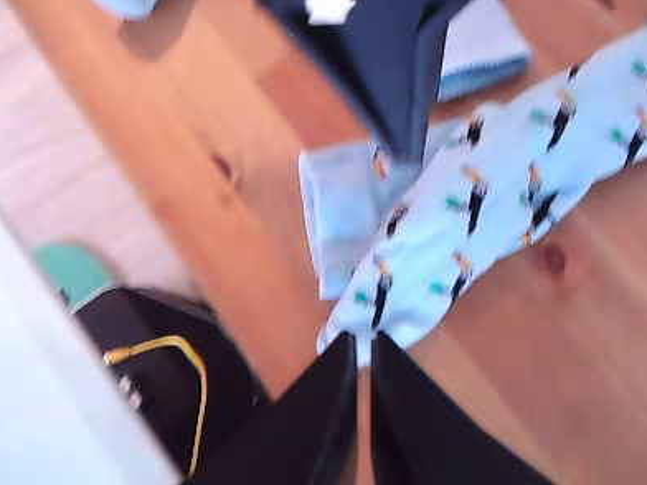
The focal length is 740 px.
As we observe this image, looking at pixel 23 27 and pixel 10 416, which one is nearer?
pixel 10 416

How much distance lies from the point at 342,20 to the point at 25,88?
119.7 cm

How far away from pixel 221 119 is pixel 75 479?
19.0 cm

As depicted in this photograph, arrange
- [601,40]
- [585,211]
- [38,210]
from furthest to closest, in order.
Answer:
[38,210] > [601,40] > [585,211]

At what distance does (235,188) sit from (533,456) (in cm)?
19.6

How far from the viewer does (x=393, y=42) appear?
216mm

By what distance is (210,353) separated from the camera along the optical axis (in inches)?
39.38

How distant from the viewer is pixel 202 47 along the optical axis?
422 millimetres

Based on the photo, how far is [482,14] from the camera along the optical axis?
406 mm

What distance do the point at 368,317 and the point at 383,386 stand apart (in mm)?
229

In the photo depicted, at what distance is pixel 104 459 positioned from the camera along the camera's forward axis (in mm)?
339

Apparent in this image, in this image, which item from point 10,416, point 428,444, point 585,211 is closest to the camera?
point 428,444

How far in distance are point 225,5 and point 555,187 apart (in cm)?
21.4

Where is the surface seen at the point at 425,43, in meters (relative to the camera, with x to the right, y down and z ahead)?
(0.029, -0.058, 0.212)

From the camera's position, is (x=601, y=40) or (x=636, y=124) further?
(x=601, y=40)

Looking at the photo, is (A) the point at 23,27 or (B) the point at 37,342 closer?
(B) the point at 37,342

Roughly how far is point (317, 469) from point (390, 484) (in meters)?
0.02

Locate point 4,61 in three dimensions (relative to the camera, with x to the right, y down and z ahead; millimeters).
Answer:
(-548, -311, 1295)

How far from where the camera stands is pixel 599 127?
355 millimetres

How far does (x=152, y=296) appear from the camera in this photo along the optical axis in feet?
3.44

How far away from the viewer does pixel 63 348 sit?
0.36m

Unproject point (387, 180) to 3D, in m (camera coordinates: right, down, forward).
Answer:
(0.032, -0.032, 0.379)

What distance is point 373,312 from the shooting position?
13.32 inches
